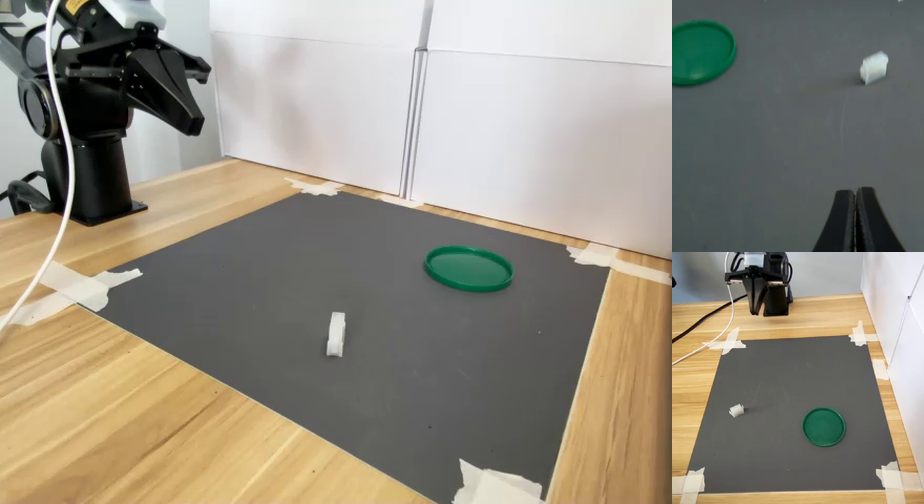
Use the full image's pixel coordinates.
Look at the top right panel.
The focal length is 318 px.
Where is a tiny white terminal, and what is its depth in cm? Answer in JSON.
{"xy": [875, 67], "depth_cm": 31.4}
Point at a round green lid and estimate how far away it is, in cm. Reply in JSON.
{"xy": [699, 51], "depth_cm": 34.2}
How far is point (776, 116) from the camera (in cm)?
30.6
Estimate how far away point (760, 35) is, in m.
0.36
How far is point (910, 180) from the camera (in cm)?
27.5
